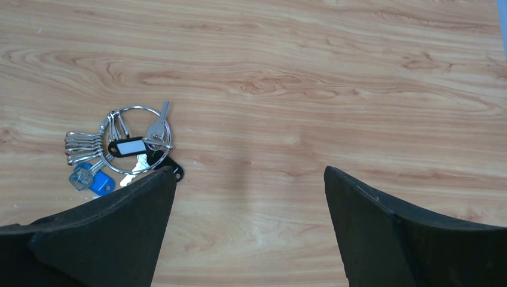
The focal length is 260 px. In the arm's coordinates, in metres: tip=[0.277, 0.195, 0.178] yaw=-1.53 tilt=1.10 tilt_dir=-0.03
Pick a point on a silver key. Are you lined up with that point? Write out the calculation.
Silver key: at (81, 176)
Going straight down, the gripper lands at: (228, 187)
Error right in the image ≈ -0.165 m
Error up in the image ≈ 0.012 m
Image right, in the arm's axes = (cos(yaw), sin(yaw)) = (cos(-1.53), sin(-1.53)) = (0.041, -0.999)
Image up, in the arm's axes = (-sin(yaw), cos(yaw)) = (0.999, 0.041)
Move = error right × image right + error up × image up = -0.165 × (0.041, -0.999) + 0.012 × (0.999, 0.041) = (0.005, 0.165) m
Goal = tip + move = (0.277, 0.195) + (0.005, 0.165) = (0.282, 0.360) m
Distance to move = √(0.005² + 0.165²) = 0.165 m
Lined up (within 0.02 m)? 0.165 ≥ 0.02, so no
